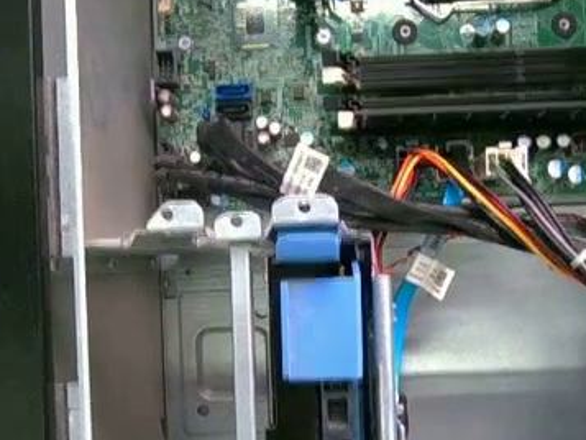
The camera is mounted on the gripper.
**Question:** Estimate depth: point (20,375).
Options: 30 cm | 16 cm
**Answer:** 16 cm

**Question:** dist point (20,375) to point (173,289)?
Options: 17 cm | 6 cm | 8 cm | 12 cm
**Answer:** 17 cm

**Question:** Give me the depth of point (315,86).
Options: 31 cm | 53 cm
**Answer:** 31 cm

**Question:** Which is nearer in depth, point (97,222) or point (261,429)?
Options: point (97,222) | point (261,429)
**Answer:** point (261,429)

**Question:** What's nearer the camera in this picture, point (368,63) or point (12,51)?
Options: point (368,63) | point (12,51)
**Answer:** point (12,51)

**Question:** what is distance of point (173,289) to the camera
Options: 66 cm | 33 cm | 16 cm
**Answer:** 33 cm

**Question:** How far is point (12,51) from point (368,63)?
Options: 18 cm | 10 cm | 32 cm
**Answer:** 18 cm

